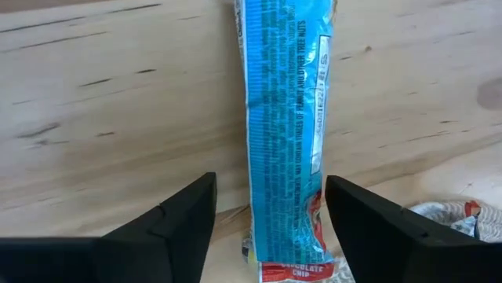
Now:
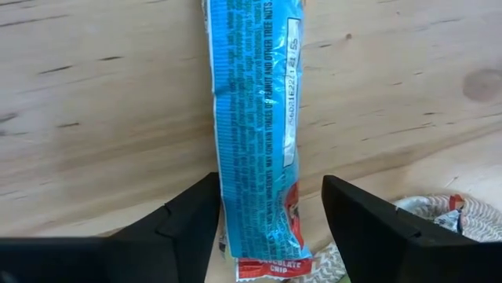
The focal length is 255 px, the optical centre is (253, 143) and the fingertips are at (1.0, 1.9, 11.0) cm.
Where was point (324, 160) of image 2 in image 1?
[343, 167]
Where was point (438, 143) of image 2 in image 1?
[453, 150]
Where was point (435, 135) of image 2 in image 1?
[450, 142]
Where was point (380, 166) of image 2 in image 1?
[397, 172]
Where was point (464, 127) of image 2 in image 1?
[477, 135]
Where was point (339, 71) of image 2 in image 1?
[358, 82]
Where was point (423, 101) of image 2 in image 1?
[438, 110]
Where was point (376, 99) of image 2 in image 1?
[393, 108]
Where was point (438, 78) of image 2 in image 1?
[453, 87]
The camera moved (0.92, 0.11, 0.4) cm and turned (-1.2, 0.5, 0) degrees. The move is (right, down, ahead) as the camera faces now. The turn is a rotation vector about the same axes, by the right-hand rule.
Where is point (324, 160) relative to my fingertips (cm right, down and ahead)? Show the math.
Match in image 1: (343, 167)
Lens distortion: small
Without the rotation = (343, 167) rotated by (1.2, -0.5, 0) degrees = (340, 162)
Shift in x = 340 - 324 = 16 px
Pixels from centre = 340 - 253 = 87 px
Depth = (focal length * move right - pixels from centre * move ahead) / shift = (255 * 0.92 - 87 * 0.4) / 16 = (234.6 - 34.8) / 16 = 199.8 / 16 = 12.5 cm
Right of the camera = (x - centre x) * depth / focal length = (324 - 253) * 12.5 / 255 = 3.5 cm
Down from the camera = (y - centre y) * depth / focal length = (160 - 143) * 12.5 / 255 = 0.8 cm
From the fingertips = (right, down, depth) - fingertips = (3.5, 0.8, 12.5) - (1.0, 1.9, 11.0) = (2.5, -1.1, 1.5) cm
Between the fingers? no
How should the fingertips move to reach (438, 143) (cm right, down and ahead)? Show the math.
Match in image 1: (453, 150)
Lens distortion: small
Without the rotation = (453, 150) rotated by (1.2, -0.5, 0) degrees = (449, 145)
Shift in x = 449 - 438 = 11 px
Pixels from centre = 449 - 253 = 196 px
Depth = (focal length * move right - pixels from centre * move ahead) / shift = (255 * 0.92 - 196 * 0.4) / 11 = (234.6 - 78.4) / 11 = 156.2 / 11 = 14.2 cm
Right of the camera: about 10.5 cm
Down from the camera: about 0.0 cm
From the fingertips = (right, down, depth) - fingertips = (10.5, 0.0, 14.2) - (1.0, 1.9, 11.0) = (9.5, -1.9, 3.2) cm
Between the fingers? no
